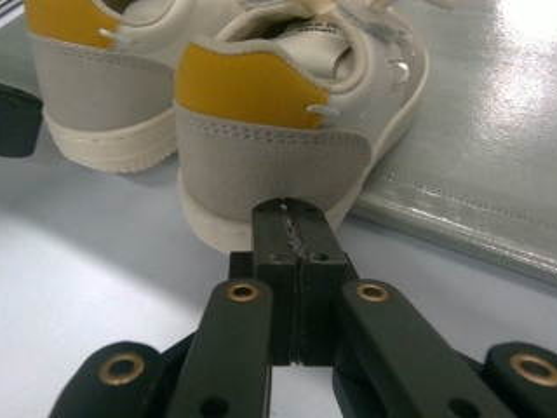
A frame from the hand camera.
Prompt: Taking the surface at x=481, y=357 as the closer one, how much farther is the surface at x=194, y=274? Round it. Tell me briefly.
Response: I'd say 2 centimeters.

Prompt: Need depth of the surface at x=413, y=380 from the camera. Round it. Tell me briefly.
Response: Roughly 5 centimeters from the viewpoint.

Prompt: How far from the surface at x=298, y=354 is the surface at x=481, y=357? Round it. Tell me briefly.
Response: Approximately 8 centimeters.

Prompt: Please determine how far apart the surface at x=413, y=380 and the surface at x=154, y=56 are. Round it. Tell me briefly.
Response: Best guess: 13 centimeters.

